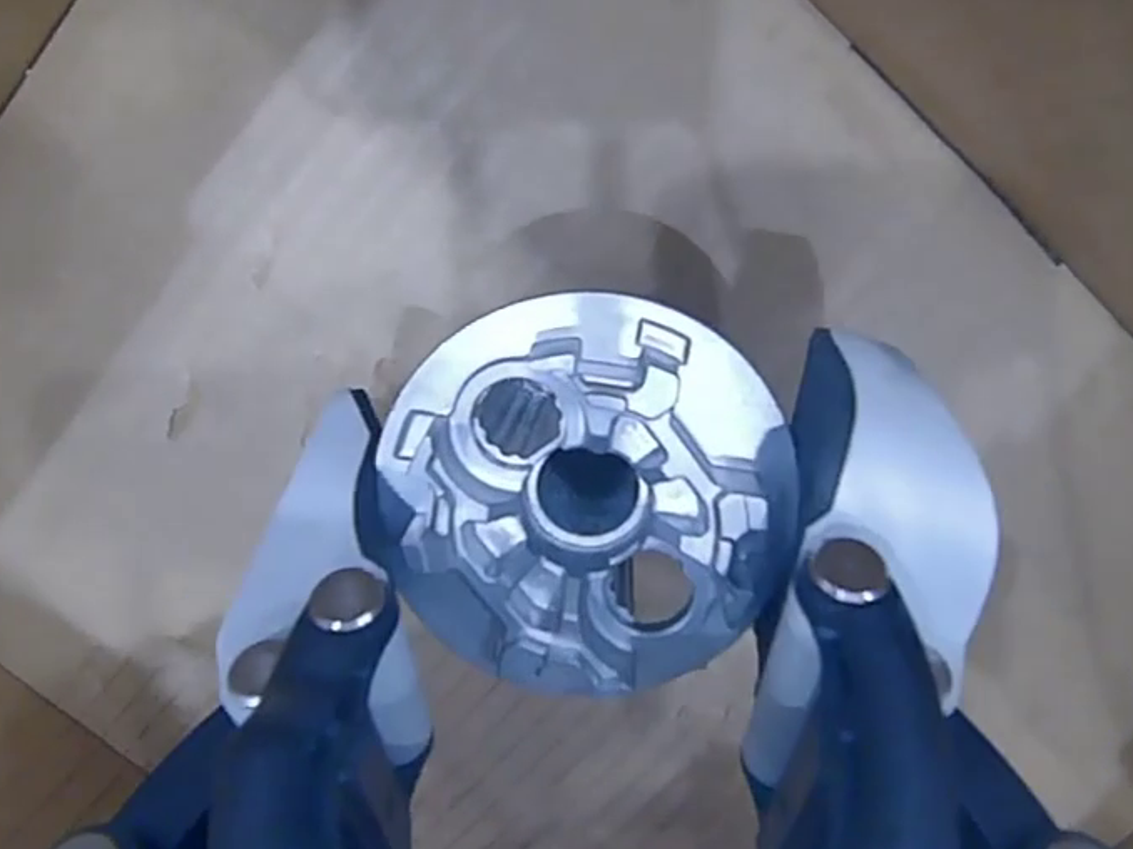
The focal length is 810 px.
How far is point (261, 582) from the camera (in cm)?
9.2
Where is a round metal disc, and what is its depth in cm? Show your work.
Pixel: (584, 493)
Edge pixels: (440, 346), (734, 640)
Apparent size = √((734 - 440)² + (640 - 346)²) = 416 px
True size ≈ 5.3 cm
Distance = focal length · true size / apparent size = 810 · 5.3 / 416 = 10.3 cm
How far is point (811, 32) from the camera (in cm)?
15.0
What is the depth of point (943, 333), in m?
0.162
